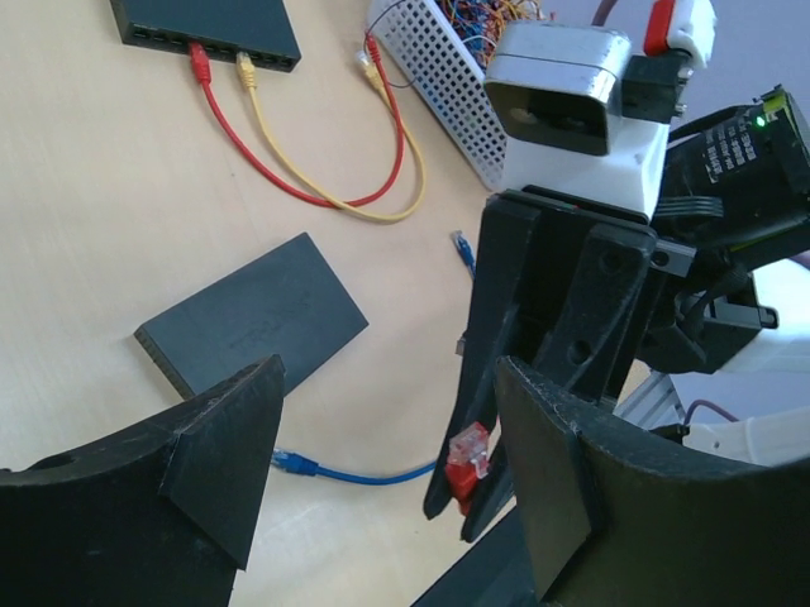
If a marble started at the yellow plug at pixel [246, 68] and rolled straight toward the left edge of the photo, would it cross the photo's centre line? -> no
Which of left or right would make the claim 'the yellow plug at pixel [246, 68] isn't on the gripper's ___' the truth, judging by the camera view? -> right
